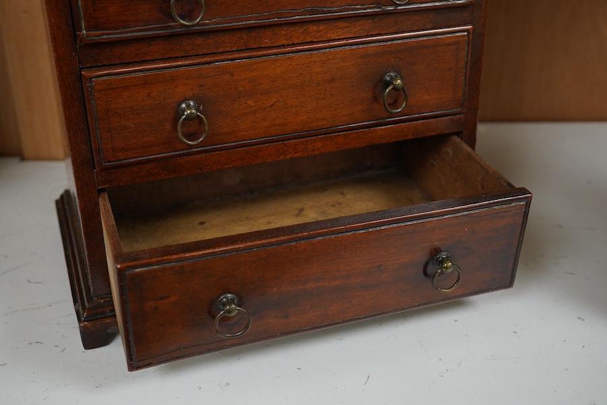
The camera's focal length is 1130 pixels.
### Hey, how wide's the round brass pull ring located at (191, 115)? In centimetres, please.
Best guess: 1.6 centimetres.

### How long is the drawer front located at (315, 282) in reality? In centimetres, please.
My estimate is 23.1 centimetres.

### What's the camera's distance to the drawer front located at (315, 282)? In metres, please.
Around 0.643 metres.

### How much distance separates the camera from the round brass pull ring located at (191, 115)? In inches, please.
It's roughly 25.6 inches from the lens.

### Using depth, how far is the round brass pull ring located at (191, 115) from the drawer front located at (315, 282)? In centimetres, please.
Just about 11.9 centimetres.

